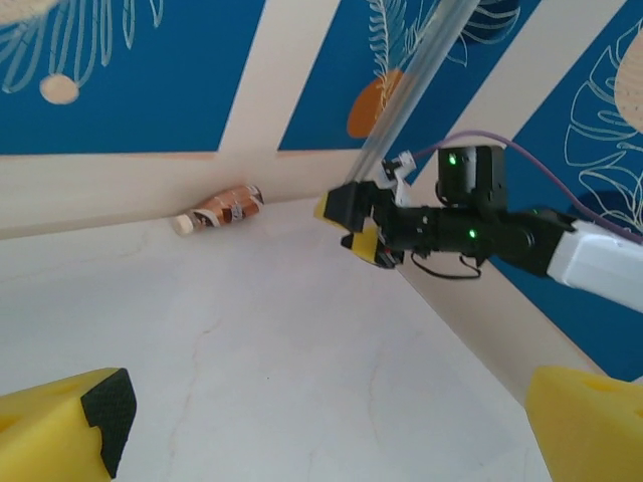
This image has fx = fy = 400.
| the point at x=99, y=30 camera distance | 16.5 inches |
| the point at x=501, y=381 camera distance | 31.1 inches |
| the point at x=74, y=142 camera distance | 19.2 inches |
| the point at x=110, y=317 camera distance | 19.6 inches |
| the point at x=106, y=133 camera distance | 19.9 inches |
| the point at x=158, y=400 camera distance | 17.8 inches |
